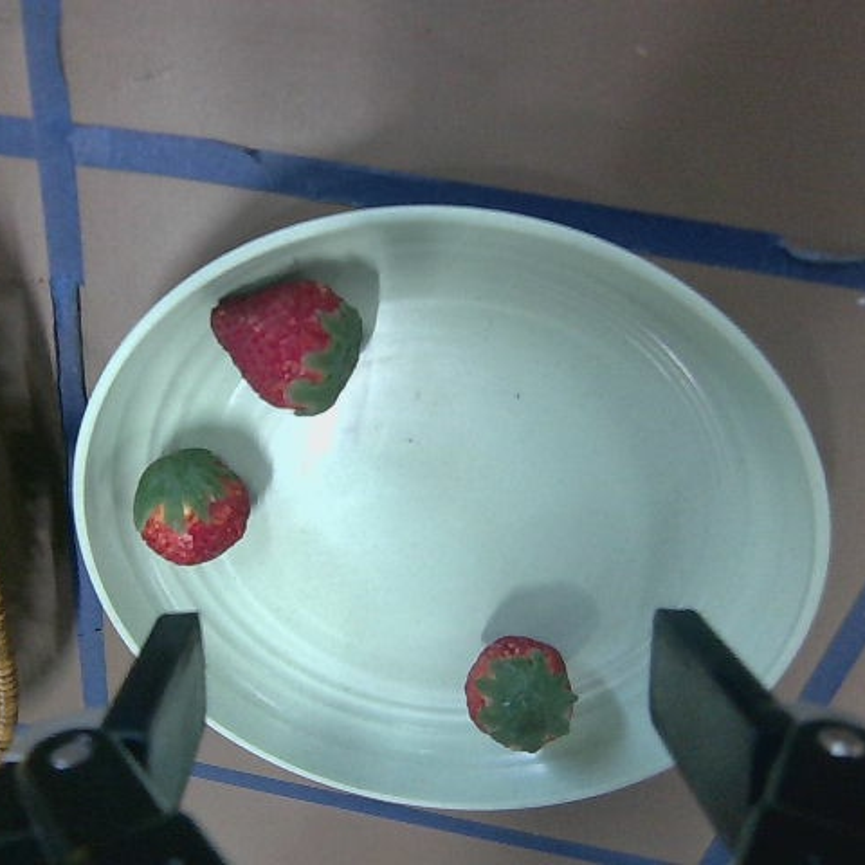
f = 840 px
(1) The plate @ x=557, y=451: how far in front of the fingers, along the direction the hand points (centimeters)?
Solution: Something like 6.9 cm.
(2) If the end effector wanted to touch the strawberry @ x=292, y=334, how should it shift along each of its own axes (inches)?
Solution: Go 1.1 in left, 2.1 in up and 1.7 in forward.
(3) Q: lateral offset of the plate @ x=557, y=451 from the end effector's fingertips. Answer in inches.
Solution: 1.5 in right, more or less.
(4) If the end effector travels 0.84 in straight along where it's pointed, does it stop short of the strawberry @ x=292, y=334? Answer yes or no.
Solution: yes
